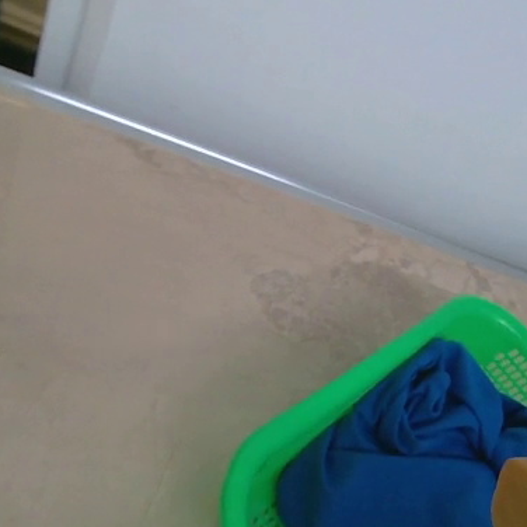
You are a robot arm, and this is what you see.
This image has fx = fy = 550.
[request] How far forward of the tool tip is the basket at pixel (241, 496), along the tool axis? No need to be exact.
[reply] around 6in
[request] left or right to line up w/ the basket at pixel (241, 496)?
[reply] right
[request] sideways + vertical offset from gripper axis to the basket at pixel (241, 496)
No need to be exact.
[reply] right 1in, down 7in
